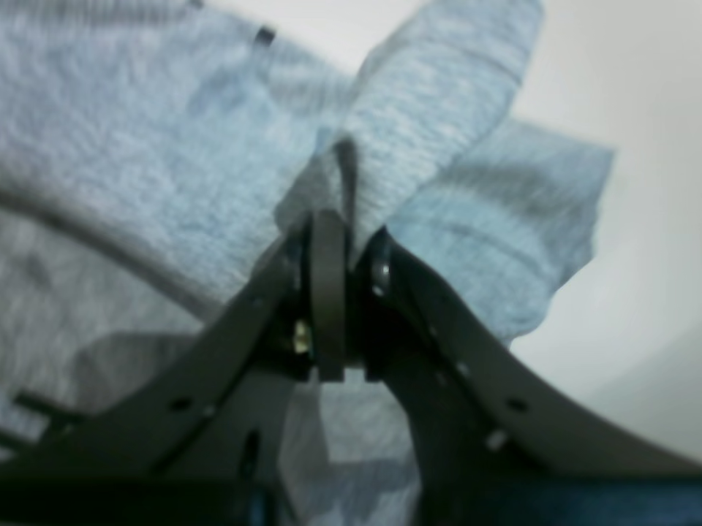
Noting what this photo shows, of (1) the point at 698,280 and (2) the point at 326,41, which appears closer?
(2) the point at 326,41

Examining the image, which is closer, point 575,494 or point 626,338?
point 575,494

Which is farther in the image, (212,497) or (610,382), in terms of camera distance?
(610,382)

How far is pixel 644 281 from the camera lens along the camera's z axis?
24.2cm

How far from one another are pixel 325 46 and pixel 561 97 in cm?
13.7

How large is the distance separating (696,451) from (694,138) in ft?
0.70

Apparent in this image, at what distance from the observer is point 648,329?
0.800 feet

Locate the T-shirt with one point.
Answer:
(124, 161)

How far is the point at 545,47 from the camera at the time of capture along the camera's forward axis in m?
0.22

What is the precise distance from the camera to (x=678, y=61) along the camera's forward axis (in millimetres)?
247

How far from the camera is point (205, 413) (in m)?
0.06

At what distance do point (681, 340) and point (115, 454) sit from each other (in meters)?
0.32

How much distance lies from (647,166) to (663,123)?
3.2cm

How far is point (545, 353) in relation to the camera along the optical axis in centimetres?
22.3

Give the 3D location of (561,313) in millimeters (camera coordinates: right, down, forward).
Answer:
(122, 29, 224)

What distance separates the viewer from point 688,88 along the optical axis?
249mm

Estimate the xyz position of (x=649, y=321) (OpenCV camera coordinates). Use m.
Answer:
(0.190, 0.037, 0.244)

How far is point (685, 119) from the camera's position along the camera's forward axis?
249 millimetres
